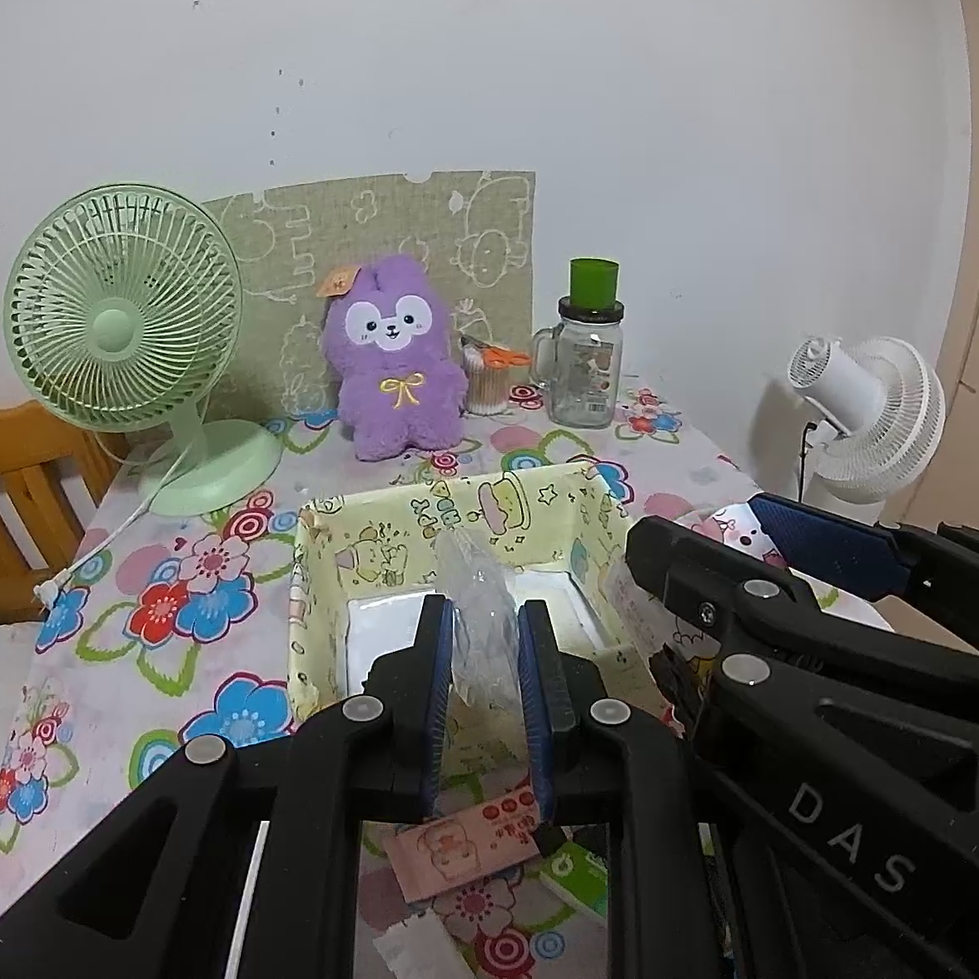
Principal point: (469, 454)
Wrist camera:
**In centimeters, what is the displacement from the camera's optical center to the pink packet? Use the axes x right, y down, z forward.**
(-0.7, 18.9, 21.5)

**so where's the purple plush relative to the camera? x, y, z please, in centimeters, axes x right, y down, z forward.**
(-8.9, -11.6, 50.4)

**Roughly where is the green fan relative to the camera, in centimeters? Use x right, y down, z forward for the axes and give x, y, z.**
(-26.6, -11.3, 31.1)

